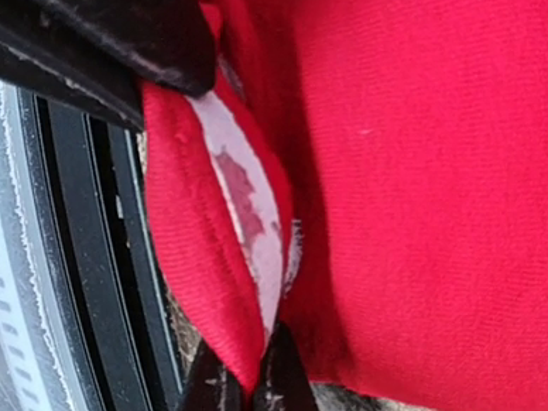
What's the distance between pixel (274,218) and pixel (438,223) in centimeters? 2.4 cm
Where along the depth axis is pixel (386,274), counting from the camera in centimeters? 7.3 cm
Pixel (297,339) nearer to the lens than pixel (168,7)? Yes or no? no
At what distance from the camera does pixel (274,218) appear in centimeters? 7.3 cm
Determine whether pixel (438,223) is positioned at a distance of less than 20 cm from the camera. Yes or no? yes
